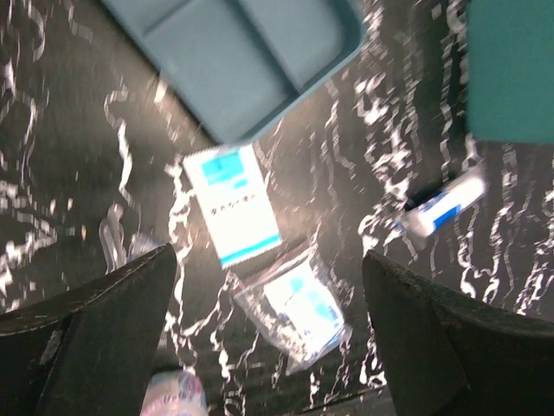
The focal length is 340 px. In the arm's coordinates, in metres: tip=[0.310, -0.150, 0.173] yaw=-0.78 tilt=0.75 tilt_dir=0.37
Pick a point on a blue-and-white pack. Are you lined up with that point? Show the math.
Blue-and-white pack: at (226, 178)
Going straight down, the gripper lands at: (206, 199)
Error right in the picture ≈ 0.016 m
Error up in the picture ≈ 0.018 m
Picture right, in the arm's axes = (cos(yaw), sin(yaw)) = (cos(-0.78), sin(-0.78)) = (0.711, -0.703)
Picture up, in the arm's axes = (-sin(yaw), cos(yaw)) = (0.703, 0.711)
Move = error right * picture right + error up * picture up = 0.016 * (0.711, -0.703) + 0.018 * (0.703, 0.711) = (0.024, 0.002) m
Goal = tip + move = (0.310, -0.150) + (0.024, 0.002) = (0.334, -0.148) m
Length of the move = sqrt(0.024^2 + 0.002^2) = 0.024 m
Lined up (within 0.02 m)? 0.024 >= 0.02, so no
